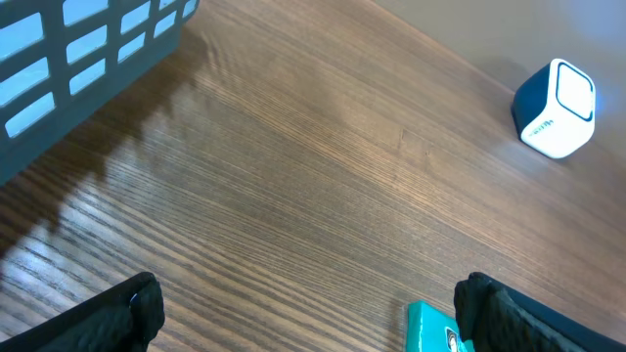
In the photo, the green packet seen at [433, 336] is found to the right of the gripper.
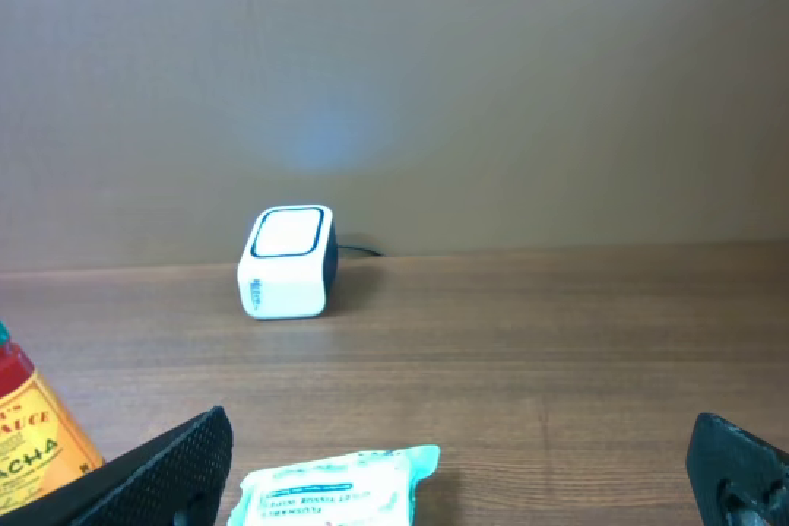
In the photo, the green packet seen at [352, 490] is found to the left of the gripper.
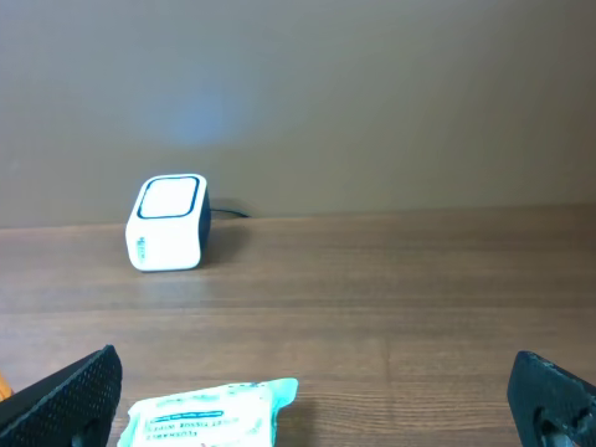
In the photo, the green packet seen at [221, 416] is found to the left of the gripper.
